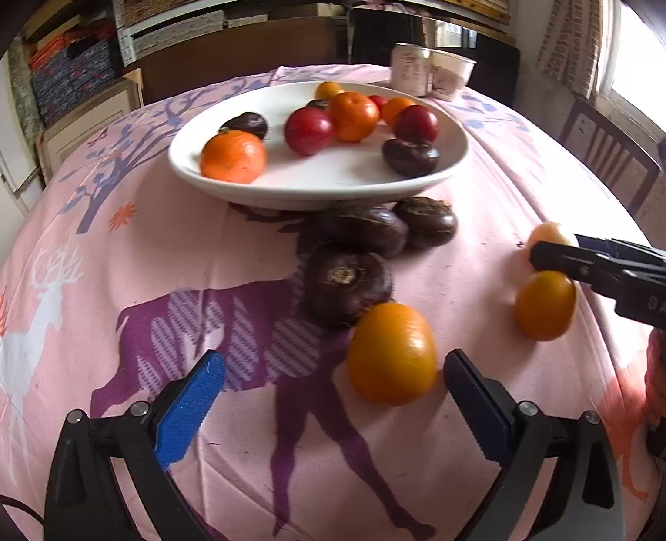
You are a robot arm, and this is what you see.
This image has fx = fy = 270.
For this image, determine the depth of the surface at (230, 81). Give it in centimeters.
40.5
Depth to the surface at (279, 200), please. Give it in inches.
5.1
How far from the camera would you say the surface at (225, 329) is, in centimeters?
12.3
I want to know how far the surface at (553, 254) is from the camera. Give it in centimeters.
11.6
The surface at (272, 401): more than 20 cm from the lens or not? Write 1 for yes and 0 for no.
0
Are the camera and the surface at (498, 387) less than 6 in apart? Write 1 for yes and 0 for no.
1
